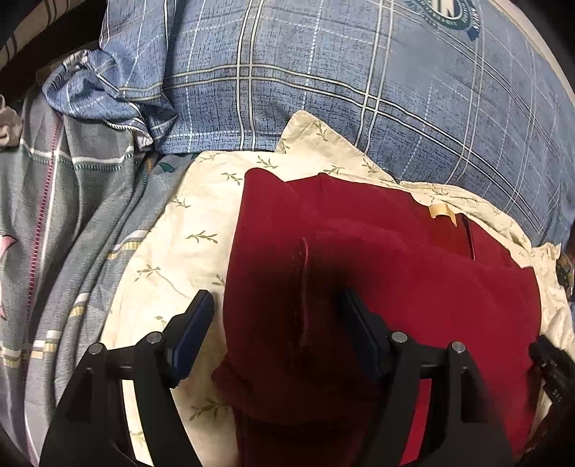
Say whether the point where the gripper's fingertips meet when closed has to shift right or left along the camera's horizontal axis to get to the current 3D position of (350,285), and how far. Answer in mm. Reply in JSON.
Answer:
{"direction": "right", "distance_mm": 40}

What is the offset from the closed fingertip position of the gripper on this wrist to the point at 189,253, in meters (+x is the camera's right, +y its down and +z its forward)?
(-0.062, -0.022, 0.017)

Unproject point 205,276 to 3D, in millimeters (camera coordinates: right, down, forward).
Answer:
(-46, 26, 134)

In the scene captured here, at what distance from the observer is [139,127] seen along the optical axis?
0.203 m

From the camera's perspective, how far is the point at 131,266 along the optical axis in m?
0.142

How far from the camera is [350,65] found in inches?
7.19

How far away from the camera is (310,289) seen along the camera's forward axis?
0.349 ft

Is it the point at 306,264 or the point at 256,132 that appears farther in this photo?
the point at 256,132

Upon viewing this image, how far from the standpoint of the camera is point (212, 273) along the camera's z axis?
0.136 metres

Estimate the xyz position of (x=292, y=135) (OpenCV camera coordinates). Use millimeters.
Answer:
(17, -106, 220)

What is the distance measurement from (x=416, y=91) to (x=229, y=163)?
0.238m

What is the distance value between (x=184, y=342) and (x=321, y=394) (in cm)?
6.8

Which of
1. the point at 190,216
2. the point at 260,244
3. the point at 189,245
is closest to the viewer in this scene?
the point at 260,244

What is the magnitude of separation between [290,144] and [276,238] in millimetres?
146

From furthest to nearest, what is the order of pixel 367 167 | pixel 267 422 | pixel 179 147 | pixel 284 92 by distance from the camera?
pixel 179 147 → pixel 367 167 → pixel 284 92 → pixel 267 422

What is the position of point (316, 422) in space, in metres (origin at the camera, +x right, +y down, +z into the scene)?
(0.019, 0.089, 0.076)

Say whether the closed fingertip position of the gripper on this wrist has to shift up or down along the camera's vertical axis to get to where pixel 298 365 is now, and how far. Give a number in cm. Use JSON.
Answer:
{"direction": "down", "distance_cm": 2.6}

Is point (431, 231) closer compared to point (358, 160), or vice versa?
point (431, 231)

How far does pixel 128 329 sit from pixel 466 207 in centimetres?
39.3

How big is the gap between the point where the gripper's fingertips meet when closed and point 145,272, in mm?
95

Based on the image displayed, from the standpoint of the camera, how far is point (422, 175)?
23.9 cm

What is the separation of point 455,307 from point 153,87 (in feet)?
1.212

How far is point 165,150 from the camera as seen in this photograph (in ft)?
0.851

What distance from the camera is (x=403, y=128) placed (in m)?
0.208

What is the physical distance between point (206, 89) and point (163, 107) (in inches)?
2.31

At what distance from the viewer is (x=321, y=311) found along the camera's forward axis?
103 millimetres

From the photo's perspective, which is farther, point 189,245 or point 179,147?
point 179,147
